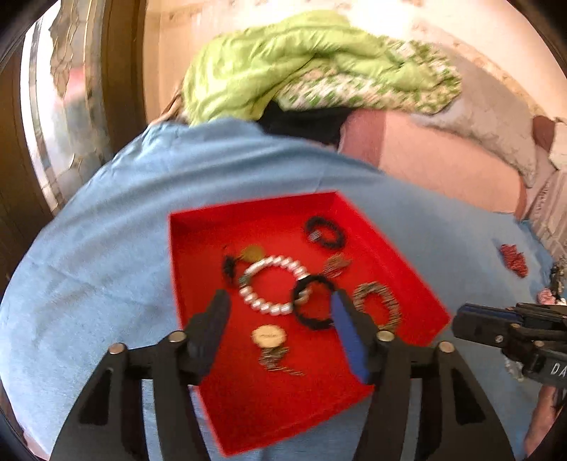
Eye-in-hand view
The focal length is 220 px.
Of the green quilt at (302, 60) and the blue cloth at (106, 270), the more remote from the camera is the green quilt.
Comparing pixel (157, 292) with the red tray at (198, 234), the object at greater depth is the red tray at (198, 234).
The picture puts pixel (416, 365) at a depth of six centimetres.
From the camera, pixel (122, 155) is more distant than pixel (230, 371) by twenty-six centimetres.
In the real scene, pixel (416, 365) and the green quilt at (302, 60) are separated by sixty-seven centimetres, point to point.
Subtracting the depth of pixel (204, 337) from that of pixel (414, 257) gives nineteen centimetres.
Pixel (190, 339) appears at a camera distance of eight centimetres.
As the crow flies, pixel (414, 257) to pixel (190, 339) is thirty centimetres.
